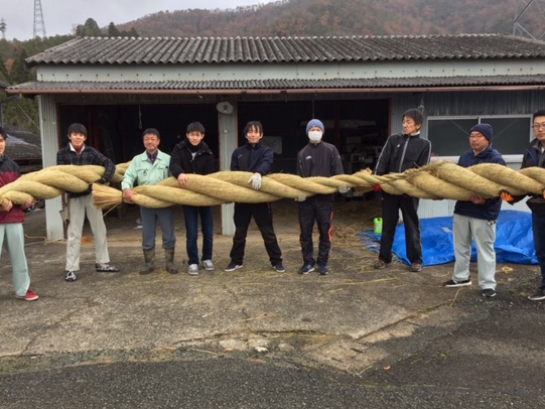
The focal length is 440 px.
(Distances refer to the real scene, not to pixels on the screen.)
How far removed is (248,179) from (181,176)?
631mm

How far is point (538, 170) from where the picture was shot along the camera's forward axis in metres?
3.49

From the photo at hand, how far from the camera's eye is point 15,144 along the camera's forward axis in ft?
49.6

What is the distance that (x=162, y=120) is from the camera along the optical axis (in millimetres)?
12569

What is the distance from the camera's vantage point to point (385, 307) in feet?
12.2

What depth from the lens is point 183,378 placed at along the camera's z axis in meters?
2.54

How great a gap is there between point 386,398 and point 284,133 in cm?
1089

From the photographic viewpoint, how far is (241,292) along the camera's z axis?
160 inches

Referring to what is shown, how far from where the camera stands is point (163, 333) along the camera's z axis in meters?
3.18

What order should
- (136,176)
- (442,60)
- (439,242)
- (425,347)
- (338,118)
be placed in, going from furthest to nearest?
(338,118) → (442,60) → (439,242) → (136,176) → (425,347)

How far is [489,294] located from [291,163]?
30.1 feet

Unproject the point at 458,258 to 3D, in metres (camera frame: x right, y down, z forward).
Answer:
(1.78, 0.52, 4.19)

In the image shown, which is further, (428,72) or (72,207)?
(428,72)

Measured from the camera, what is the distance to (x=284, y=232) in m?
7.54

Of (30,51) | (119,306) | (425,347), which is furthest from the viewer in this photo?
(30,51)

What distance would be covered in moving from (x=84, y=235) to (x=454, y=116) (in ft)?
21.9

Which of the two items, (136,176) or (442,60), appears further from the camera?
(442,60)

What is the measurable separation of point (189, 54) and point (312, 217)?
16.7ft

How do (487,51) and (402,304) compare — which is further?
(487,51)

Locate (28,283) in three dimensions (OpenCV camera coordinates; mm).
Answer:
(-2196, 712, 3896)

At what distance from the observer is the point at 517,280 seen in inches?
177

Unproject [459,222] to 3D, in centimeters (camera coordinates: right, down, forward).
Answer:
(176, 17, 412)

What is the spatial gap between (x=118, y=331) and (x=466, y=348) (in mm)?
2466
